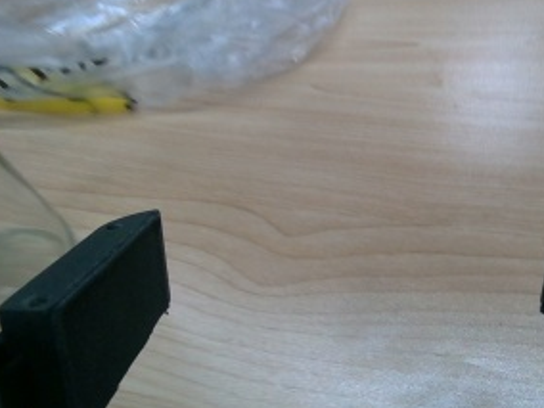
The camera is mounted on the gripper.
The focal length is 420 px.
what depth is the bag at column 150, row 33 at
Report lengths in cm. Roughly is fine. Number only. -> 26
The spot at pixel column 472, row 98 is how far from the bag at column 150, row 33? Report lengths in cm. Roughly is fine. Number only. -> 19
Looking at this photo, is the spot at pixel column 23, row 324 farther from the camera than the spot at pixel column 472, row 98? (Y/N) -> N.
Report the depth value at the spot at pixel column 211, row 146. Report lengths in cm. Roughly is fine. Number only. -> 23
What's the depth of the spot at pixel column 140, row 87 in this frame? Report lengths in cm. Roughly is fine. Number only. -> 27
